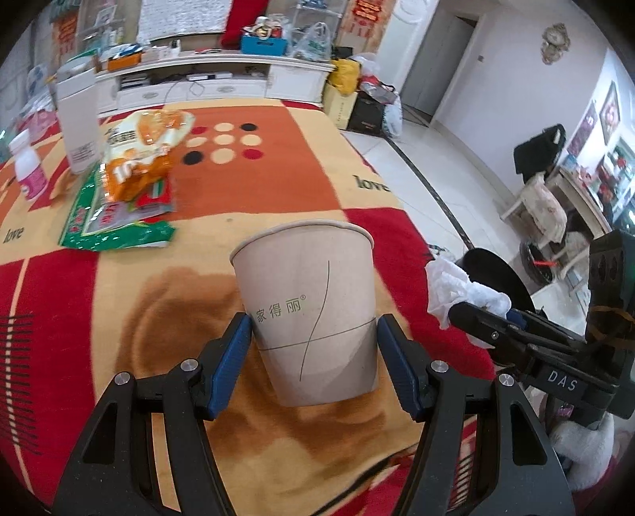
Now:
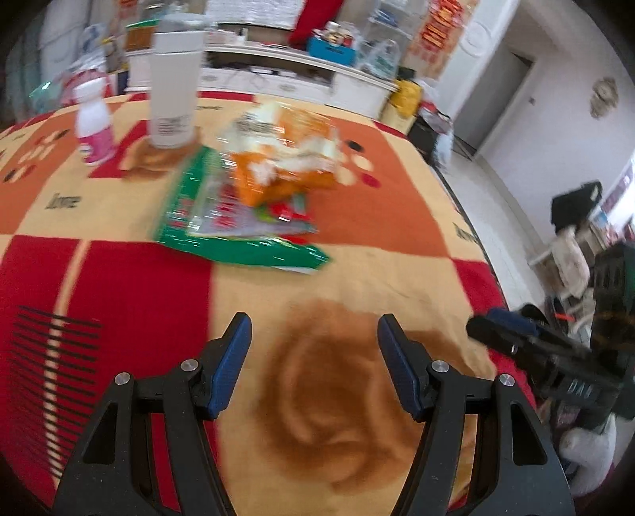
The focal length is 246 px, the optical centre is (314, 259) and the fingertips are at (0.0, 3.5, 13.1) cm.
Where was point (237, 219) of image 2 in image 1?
[114, 215]
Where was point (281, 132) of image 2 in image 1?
[143, 135]
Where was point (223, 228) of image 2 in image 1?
[105, 224]
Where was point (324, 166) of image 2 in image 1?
[162, 152]
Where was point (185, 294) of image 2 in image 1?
[80, 282]
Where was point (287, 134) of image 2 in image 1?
[148, 135]
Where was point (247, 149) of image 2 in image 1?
[113, 158]
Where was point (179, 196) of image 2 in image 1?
[77, 208]
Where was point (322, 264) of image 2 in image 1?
[172, 236]
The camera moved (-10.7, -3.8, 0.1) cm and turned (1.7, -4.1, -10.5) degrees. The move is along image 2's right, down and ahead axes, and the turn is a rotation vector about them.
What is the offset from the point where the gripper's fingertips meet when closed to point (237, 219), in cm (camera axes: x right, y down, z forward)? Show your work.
Same point in image 1: (114, 215)
Lens distortion: too large to triangulate
Depth ~ 19.1 cm
Right of the camera ~ -6.2 cm
Down from the camera ~ -3.2 cm
From the fingertips = (right, down, depth) - fingertips = (-6.2, -3.2, 19.1) - (0.0, 3.5, 13.1) = (-6.2, -6.7, 6.0) cm
Is that point where the fingertips would close? no
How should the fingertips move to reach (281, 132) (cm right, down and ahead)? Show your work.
Same point in image 1: (143, 135)
Lens distortion: too large to triangulate
Depth ~ 18.3 cm
Right of the camera ~ -2.7 cm
Down from the camera ~ -10.6 cm
From the fingertips = (right, down, depth) - fingertips = (-2.7, -10.6, 18.3) - (0.0, 3.5, 13.1) = (-2.7, -14.1, 5.2) cm
Is that point where the fingertips would close? no
